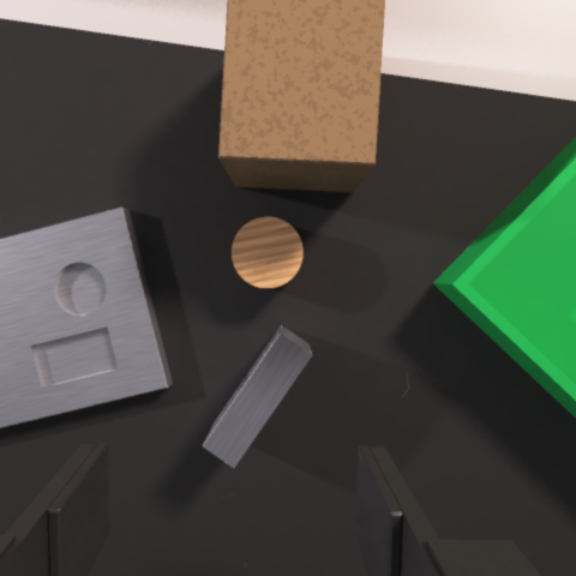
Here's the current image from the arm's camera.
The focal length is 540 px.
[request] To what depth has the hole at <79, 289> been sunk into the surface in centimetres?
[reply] 0.6
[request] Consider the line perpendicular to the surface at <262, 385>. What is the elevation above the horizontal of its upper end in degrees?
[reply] 90
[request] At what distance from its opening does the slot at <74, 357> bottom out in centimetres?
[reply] 0.5
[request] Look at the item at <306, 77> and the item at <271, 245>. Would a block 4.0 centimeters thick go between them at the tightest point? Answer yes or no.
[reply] No.
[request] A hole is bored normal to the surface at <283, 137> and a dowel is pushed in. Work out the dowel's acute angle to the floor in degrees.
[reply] 90
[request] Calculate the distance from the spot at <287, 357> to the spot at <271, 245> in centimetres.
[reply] 6.1
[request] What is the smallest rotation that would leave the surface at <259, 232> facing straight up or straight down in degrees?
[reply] 0
